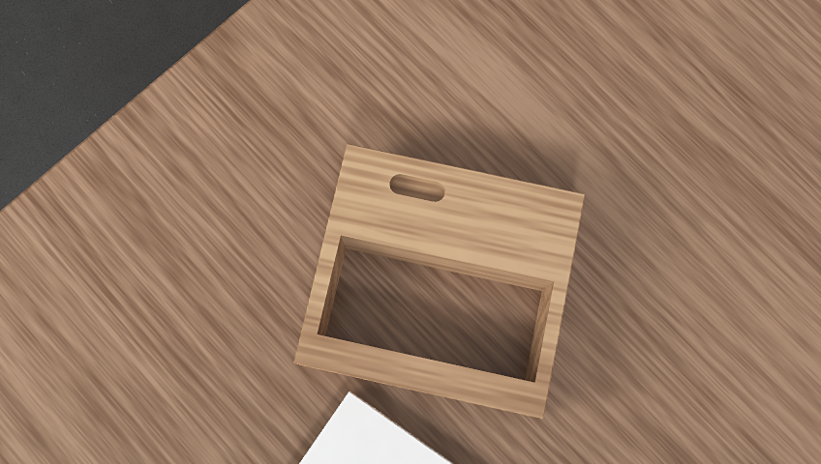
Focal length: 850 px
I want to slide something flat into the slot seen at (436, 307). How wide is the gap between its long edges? 50 millimeters
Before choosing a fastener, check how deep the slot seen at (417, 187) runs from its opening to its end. 8 millimeters
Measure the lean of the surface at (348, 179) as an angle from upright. 90°
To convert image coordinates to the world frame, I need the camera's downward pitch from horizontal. 79°
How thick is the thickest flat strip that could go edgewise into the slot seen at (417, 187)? 11 millimeters
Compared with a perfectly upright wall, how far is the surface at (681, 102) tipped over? 90°
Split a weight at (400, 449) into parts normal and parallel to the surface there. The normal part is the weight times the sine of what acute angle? 90°
